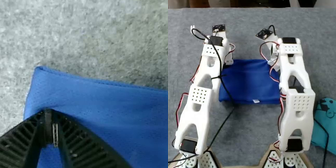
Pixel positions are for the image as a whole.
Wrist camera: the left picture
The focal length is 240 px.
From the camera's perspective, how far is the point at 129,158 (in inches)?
5.60

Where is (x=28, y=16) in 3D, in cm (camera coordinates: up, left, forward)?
(3.4, 2.8, 11.5)

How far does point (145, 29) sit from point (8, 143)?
0.086m

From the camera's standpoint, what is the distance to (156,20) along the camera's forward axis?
12.2 centimetres

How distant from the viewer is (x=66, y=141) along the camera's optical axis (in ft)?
0.340

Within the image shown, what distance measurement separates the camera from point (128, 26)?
12.2 cm

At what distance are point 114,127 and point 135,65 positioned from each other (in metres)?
0.037

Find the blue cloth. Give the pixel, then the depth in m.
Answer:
(134, 127), 0.138 m

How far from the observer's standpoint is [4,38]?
11.7cm

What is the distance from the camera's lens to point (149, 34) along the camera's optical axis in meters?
0.124

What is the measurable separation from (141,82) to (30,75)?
2.40 inches

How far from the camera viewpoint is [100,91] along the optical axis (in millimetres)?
129

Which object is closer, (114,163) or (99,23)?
(114,163)

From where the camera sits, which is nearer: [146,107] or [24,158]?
[24,158]

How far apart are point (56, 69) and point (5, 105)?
1.41 inches

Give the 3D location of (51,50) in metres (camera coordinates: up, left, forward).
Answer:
(0.018, 0.017, 0.122)

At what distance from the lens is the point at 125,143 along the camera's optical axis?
0.141 m
